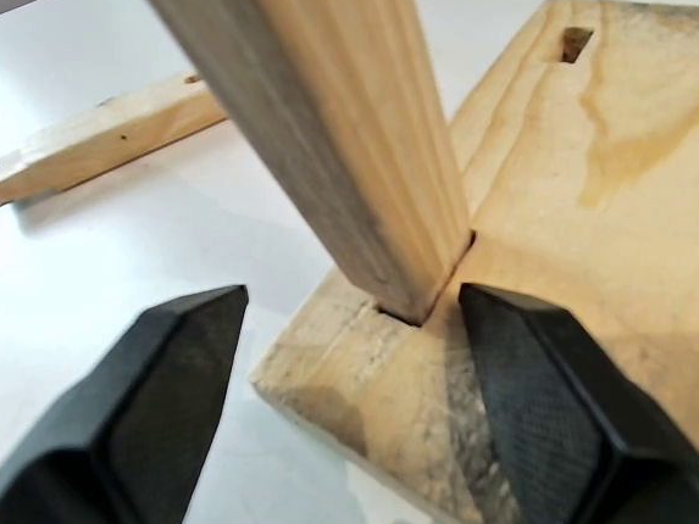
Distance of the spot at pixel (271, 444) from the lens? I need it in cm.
Depth: 9.9 cm.

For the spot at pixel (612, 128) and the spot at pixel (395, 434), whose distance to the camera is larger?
The spot at pixel (612, 128) is the farther one.

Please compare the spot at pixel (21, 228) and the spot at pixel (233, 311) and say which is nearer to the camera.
The spot at pixel (233, 311), I think.

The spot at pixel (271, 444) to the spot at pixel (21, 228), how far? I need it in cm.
Close to 17.1 cm.

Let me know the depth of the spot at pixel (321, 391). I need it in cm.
Close to 9.0 cm.

